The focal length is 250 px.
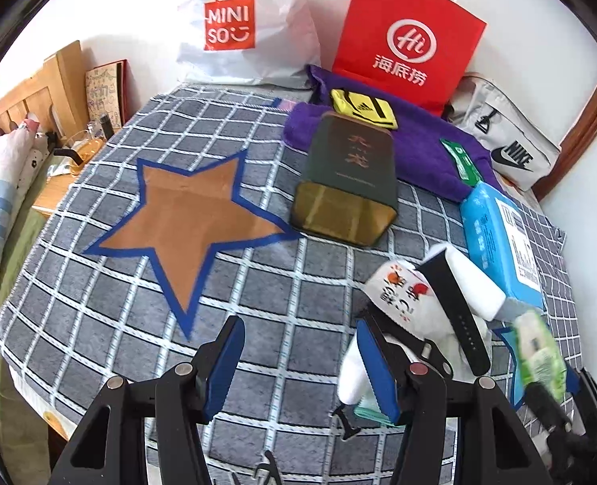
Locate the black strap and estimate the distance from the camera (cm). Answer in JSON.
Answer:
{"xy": [453, 301], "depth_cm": 16.5}

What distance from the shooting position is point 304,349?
0.163 m

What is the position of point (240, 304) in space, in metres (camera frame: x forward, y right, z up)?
(0.172, -0.043, -0.045)

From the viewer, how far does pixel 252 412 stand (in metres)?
0.134

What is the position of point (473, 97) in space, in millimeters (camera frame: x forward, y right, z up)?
(330, 342, 296)

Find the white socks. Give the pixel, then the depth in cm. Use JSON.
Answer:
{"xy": [476, 286], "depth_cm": 16.3}

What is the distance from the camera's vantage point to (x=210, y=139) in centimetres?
26.3

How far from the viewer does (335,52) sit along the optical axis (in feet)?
1.170

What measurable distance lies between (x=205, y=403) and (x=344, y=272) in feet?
0.523

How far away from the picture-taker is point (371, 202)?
170 millimetres

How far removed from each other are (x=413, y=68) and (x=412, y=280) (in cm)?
37.9

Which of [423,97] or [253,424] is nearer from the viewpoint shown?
[253,424]

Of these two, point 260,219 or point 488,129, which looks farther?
point 488,129

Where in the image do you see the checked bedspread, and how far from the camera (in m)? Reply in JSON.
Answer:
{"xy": [105, 301], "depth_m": 0.148}

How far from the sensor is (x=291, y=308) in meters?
0.177

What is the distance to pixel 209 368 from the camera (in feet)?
0.234

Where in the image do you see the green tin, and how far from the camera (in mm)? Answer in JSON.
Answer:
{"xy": [349, 181], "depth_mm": 173}

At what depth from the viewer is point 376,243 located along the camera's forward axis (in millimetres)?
217

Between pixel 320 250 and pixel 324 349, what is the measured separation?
8.3cm

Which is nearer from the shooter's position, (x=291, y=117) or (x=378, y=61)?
(x=291, y=117)

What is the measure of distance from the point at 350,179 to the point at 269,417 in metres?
0.179
